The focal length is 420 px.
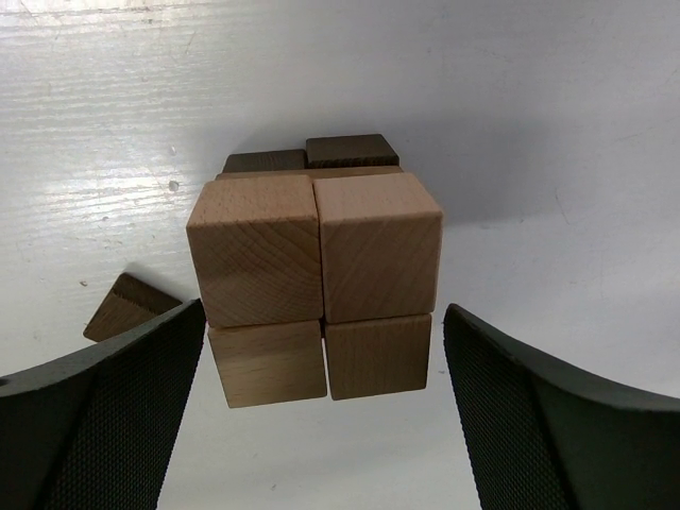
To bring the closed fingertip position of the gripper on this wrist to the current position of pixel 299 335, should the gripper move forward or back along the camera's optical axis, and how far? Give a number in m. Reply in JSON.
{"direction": "back", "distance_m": 0.040}

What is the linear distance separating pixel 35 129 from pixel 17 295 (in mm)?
77

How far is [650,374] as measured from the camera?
0.244m

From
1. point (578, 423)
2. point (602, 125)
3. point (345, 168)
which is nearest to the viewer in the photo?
point (578, 423)

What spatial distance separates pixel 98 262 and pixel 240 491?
0.583 feet

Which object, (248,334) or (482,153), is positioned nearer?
(248,334)

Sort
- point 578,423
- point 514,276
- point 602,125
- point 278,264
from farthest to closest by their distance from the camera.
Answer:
point 514,276 → point 602,125 → point 278,264 → point 578,423

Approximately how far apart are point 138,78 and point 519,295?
7.40 inches

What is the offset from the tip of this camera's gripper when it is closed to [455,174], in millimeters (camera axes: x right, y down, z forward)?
(53, -51, 20)

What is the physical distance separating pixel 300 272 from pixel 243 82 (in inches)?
3.27

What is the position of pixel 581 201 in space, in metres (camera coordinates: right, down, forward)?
(0.107, -0.025, 0.181)

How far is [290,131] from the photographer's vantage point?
0.507 ft

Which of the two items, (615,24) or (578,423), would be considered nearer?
(578,423)

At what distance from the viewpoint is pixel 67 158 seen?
0.499 ft

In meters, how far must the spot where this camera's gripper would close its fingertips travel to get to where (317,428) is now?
0.123

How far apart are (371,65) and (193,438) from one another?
0.214 m

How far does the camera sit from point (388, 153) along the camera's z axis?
13.4 centimetres

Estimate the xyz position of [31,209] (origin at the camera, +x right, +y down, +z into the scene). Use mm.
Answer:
(-120, -19, 160)

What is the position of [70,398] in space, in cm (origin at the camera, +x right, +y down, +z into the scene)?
(-4.9, 2.6, 7.6)

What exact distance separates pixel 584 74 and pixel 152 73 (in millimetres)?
156

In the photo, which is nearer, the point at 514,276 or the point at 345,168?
the point at 345,168

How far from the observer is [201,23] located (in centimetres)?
13.5

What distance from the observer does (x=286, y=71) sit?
0.144 meters

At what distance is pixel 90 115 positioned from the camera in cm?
14.5

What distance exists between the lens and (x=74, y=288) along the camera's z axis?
180mm

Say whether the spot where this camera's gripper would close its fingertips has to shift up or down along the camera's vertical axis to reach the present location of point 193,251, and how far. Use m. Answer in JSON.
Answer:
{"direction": "up", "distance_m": 0.019}

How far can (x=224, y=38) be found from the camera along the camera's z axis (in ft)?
0.451
